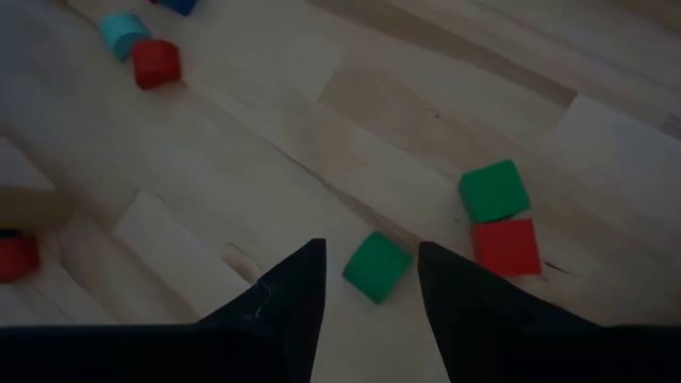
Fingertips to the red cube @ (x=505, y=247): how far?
113 mm.
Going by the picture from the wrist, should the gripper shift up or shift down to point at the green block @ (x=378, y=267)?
Down.
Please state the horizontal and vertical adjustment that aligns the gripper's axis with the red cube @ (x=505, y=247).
Right: 78 mm, down: 39 mm.
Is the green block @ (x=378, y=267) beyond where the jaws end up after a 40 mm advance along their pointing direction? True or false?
True.
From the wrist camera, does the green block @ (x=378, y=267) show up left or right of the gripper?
Right.
